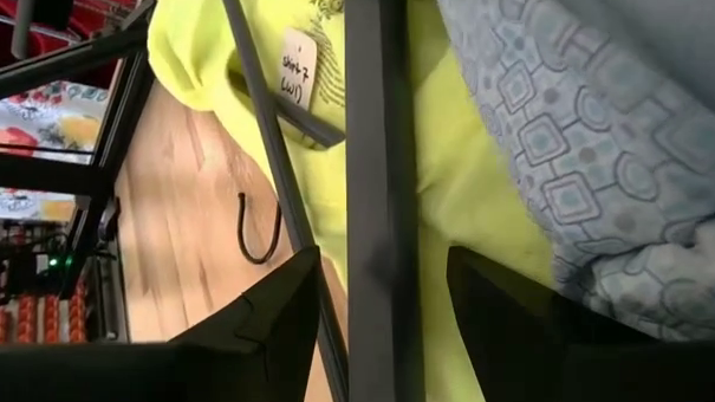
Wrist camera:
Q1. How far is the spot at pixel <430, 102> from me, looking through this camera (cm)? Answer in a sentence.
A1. Relative to the camera, the spot at pixel <430, 102> sits at a depth of 11 centimeters.

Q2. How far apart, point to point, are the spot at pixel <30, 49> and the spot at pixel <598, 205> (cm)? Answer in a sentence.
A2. The distance from the spot at pixel <30, 49> to the spot at pixel <598, 205> is 87 centimeters.

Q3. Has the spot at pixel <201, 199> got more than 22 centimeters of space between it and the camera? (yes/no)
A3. Yes.

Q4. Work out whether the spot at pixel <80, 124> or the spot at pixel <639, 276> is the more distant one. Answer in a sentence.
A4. In this photo, of the spot at pixel <80, 124> and the spot at pixel <639, 276>, the more distant one is the spot at pixel <80, 124>.

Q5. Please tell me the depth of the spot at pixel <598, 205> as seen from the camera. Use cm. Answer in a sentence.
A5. The z-distance from the camera to the spot at pixel <598, 205> is 7 centimeters.

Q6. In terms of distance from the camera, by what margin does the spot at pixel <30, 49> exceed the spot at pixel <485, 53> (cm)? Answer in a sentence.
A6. The distance from the camera to the spot at pixel <30, 49> minus the distance to the spot at pixel <485, 53> comes out to 55 centimeters.

